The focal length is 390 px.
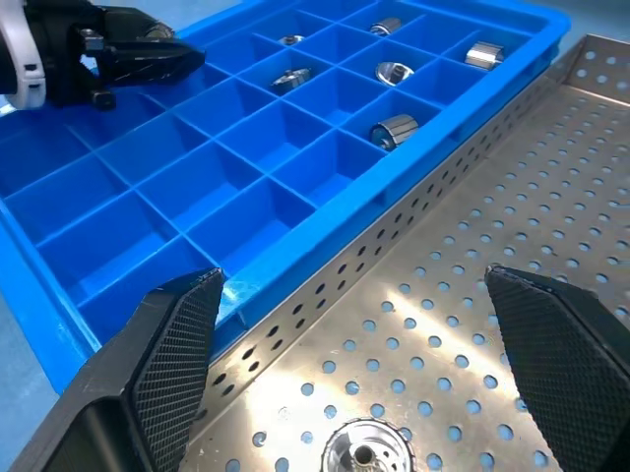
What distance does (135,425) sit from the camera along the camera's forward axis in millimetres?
59

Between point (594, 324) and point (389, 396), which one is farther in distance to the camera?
point (389, 396)

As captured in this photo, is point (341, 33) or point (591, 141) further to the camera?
point (341, 33)

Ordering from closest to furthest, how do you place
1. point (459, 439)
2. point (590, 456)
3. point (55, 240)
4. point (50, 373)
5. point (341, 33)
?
point (590, 456), point (50, 373), point (459, 439), point (55, 240), point (341, 33)

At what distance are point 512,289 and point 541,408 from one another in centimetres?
2.6

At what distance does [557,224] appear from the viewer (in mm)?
241

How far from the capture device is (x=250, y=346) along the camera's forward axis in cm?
17.5

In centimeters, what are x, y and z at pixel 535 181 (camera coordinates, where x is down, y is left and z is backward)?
(-4.0, -15.5, -26.4)

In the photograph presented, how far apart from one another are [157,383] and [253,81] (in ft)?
0.951

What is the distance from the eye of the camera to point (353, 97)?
0.304 metres

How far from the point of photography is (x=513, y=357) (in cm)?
8.8

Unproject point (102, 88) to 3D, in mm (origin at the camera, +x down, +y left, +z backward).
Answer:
(-92, 127, -235)

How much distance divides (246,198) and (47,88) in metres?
0.133

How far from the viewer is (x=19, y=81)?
0.681 ft

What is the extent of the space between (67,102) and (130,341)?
0.233 m

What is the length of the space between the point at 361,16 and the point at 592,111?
21.2cm

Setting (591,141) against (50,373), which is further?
(591,141)

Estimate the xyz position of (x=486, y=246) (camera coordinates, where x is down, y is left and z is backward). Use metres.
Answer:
(0.005, -0.108, -0.234)

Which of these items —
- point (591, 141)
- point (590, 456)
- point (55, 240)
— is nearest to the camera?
point (590, 456)

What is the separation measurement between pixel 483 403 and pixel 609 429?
13.2 cm

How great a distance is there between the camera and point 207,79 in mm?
319

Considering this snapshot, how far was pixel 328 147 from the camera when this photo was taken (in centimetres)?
25.6

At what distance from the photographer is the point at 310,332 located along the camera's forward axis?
205mm
